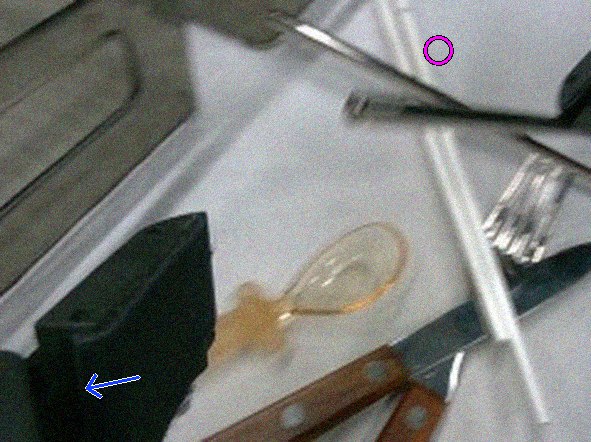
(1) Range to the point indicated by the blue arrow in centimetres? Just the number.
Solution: 6.8
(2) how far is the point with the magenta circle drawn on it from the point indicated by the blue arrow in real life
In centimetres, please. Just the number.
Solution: 25.3
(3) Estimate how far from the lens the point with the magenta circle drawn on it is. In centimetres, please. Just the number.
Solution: 27.2
